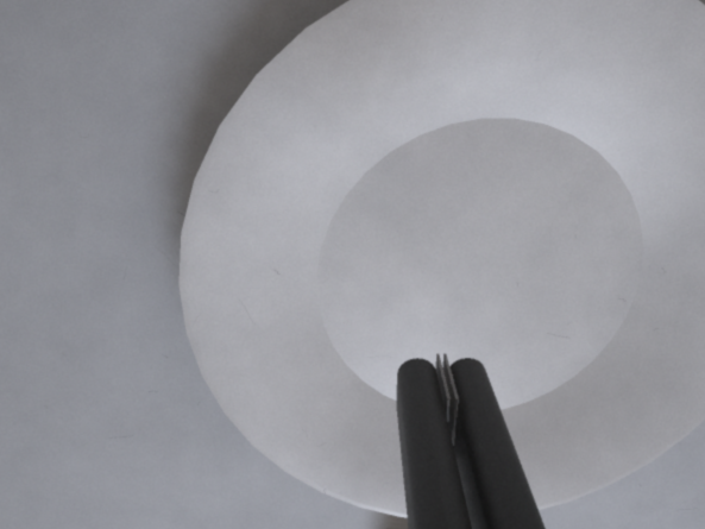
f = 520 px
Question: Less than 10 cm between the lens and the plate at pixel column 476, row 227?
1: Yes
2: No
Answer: 2

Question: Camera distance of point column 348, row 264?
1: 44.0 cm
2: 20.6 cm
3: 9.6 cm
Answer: 2

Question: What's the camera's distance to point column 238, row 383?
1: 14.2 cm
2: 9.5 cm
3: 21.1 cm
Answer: 3

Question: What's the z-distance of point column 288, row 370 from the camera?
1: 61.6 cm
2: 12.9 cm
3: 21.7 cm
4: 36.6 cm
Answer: 3

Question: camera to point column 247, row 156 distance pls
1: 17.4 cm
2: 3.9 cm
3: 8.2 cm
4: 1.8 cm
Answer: 1

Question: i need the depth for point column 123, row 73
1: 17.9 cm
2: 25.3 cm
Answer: 1

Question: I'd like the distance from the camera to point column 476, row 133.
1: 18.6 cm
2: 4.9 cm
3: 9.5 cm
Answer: 1

